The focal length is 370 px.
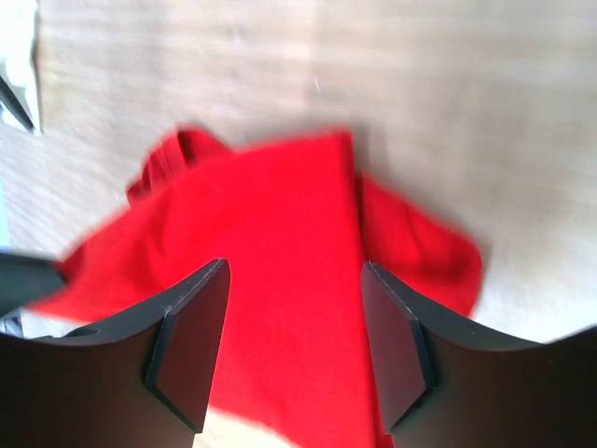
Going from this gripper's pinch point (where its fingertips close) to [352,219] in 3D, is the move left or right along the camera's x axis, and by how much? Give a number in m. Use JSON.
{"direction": "right", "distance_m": 0.031}

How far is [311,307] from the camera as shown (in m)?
0.219

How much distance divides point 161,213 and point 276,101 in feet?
0.338

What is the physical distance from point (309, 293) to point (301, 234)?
0.036 m

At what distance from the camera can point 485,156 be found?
171 mm

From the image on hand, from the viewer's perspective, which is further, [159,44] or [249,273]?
[159,44]

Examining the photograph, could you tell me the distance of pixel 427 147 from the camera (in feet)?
0.609

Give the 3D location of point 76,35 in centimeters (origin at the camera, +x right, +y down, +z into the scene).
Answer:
(-22.0, -18.4, 35.5)

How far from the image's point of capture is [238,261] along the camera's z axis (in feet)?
0.791

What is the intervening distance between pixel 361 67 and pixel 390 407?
0.546 ft

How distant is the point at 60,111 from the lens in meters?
0.404

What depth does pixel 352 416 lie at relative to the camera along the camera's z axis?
21.5 centimetres

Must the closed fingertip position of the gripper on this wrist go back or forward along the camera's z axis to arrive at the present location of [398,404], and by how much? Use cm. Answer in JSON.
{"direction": "back", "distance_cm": 5.7}

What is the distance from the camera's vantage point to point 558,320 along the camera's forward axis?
167mm

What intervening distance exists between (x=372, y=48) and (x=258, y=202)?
0.349 feet

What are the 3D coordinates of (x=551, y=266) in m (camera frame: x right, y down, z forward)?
(0.115, 0.019, 0.164)

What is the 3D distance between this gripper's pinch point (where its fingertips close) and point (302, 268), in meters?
0.069

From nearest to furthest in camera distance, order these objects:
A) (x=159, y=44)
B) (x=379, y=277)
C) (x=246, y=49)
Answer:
(x=379, y=277) → (x=246, y=49) → (x=159, y=44)

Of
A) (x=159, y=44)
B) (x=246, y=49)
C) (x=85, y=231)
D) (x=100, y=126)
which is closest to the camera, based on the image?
(x=246, y=49)

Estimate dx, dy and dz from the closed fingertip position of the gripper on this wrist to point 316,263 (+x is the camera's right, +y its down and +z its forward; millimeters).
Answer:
(12, 5, 62)

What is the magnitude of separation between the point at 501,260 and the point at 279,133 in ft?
0.486

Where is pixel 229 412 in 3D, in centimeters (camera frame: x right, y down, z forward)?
(-5.4, 14.3, 27.5)

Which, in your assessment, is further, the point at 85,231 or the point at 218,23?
the point at 85,231

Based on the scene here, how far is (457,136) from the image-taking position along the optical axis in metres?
0.177

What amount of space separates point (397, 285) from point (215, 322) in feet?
0.204

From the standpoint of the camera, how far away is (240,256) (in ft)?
0.786

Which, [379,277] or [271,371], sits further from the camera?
[271,371]
